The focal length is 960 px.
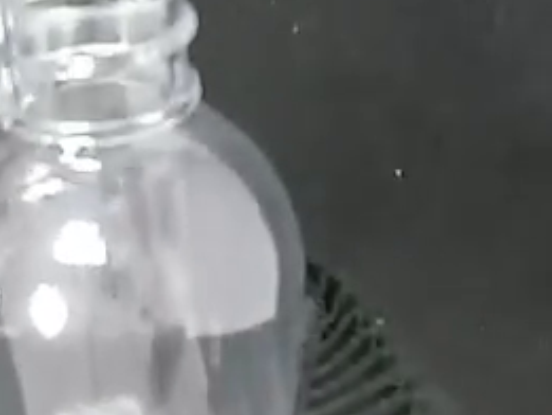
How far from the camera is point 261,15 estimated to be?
213mm

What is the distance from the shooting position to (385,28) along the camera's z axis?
0.220 metres

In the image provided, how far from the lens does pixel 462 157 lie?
227 millimetres

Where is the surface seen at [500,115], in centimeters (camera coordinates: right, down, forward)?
(5.1, -2.1, 22.8)

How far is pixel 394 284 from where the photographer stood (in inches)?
8.97

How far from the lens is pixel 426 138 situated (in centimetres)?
22.5

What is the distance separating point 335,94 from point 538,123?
48mm

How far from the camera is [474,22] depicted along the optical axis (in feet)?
0.735

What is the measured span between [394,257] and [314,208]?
0.073ft

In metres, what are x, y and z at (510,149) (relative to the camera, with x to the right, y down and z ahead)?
(0.053, -0.014, 0.230)

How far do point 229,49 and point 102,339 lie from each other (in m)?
0.117

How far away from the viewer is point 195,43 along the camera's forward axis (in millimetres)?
211

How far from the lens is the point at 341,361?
4.34 inches

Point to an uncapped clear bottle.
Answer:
[98,66]
